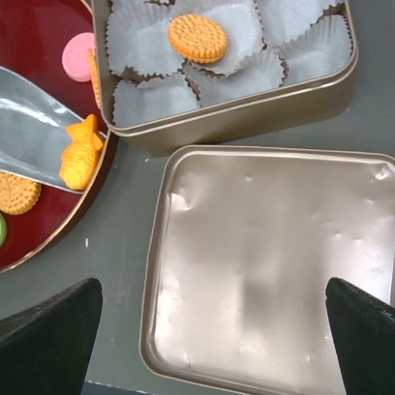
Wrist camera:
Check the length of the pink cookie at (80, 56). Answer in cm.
Around 4.6 cm, longest side.
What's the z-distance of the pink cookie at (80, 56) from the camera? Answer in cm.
Looks like 34.7 cm.
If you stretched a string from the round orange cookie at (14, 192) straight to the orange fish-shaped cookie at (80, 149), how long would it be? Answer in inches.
The distance is about 3.2 in.
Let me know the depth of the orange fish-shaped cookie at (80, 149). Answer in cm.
Its depth is about 31.9 cm.
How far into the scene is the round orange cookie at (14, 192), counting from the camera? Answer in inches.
Looks like 13.5 in.
